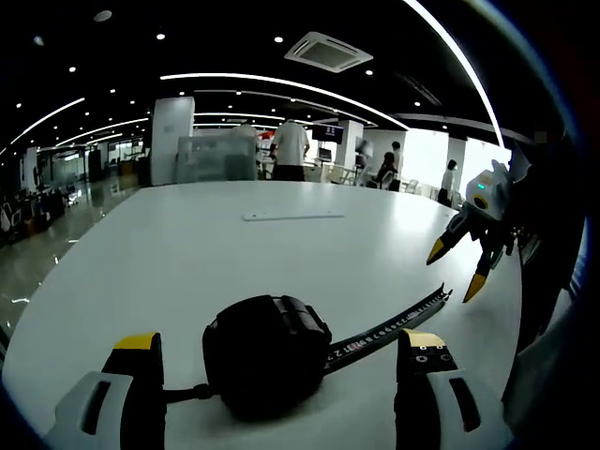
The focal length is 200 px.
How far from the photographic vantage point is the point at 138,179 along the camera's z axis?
3868 mm

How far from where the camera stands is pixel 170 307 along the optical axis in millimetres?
187

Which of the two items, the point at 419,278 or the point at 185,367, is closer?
the point at 185,367

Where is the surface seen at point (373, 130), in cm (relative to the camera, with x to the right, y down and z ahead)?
(303.2, -387.7, 599.9)

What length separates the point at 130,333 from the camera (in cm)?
13.9

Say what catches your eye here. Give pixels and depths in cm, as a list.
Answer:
- case [267,352]: 9.4 cm

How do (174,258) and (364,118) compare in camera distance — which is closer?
(174,258)

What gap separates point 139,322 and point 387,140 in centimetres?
730.1

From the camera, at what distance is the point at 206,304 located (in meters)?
0.205

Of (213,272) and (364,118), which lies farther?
(364,118)

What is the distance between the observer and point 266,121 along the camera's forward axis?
541.5 centimetres

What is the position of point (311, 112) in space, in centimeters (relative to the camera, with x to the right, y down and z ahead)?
(72.8, -417.2, 568.9)

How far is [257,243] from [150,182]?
5258 mm

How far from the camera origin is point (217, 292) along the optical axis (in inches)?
8.88

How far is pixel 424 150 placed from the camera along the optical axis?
184.09 inches

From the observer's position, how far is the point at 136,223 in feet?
1.243

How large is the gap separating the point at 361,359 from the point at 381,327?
47 mm

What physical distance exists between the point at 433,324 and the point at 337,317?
138 mm
